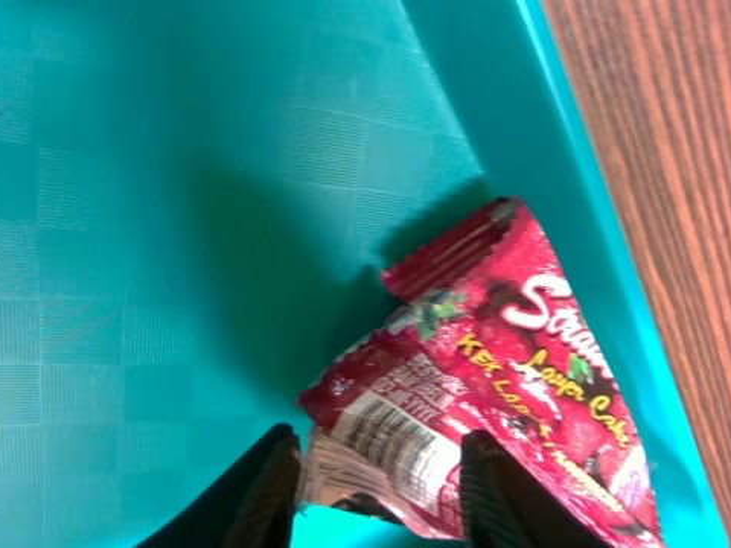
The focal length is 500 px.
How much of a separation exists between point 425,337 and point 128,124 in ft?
0.20

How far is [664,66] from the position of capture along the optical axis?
0.11m

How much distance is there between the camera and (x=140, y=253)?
88 mm

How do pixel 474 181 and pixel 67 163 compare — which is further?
pixel 474 181

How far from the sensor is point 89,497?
10.3 cm

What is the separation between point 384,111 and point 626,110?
5.8 centimetres

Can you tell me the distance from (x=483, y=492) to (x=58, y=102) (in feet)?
0.29

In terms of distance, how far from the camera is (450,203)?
10.2 centimetres

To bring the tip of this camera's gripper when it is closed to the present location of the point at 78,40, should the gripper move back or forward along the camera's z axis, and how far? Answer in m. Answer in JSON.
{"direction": "back", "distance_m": 0.022}

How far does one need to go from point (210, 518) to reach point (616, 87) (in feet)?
0.36

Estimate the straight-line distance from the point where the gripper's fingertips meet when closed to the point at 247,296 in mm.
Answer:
39

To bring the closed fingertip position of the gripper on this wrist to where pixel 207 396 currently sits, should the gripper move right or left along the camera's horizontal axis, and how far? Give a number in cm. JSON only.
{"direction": "left", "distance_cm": 3.5}

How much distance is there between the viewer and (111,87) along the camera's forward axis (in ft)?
0.25

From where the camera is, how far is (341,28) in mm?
83

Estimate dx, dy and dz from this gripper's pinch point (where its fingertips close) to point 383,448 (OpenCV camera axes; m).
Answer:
(0.001, -0.002, -0.005)

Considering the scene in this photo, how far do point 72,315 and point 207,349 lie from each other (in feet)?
0.08

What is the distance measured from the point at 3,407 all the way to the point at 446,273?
0.08 metres

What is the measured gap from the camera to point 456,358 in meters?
0.09

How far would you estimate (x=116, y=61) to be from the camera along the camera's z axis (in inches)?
2.97

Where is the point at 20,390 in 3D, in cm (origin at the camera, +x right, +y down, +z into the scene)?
(-6.2, 2.1, 9.0)

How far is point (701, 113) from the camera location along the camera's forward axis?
115 millimetres

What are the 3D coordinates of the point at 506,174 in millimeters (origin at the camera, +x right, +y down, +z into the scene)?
(29, -21, 101)

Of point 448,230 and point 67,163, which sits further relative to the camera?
point 448,230

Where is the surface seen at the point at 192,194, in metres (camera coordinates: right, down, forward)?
(-0.030, -0.014, 0.086)

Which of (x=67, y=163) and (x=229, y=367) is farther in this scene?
(x=229, y=367)
